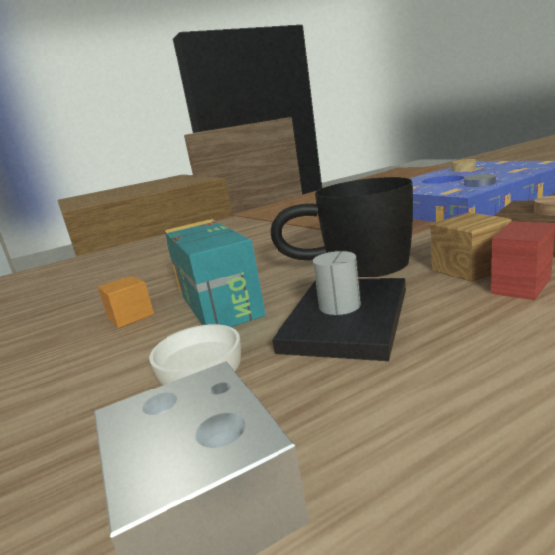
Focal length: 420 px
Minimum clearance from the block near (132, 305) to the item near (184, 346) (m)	0.073
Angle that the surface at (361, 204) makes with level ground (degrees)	89
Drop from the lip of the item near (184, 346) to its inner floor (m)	0.010
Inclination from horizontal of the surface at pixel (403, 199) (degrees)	89
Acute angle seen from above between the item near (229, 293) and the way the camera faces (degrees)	21
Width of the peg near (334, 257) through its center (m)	0.025
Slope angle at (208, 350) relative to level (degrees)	0
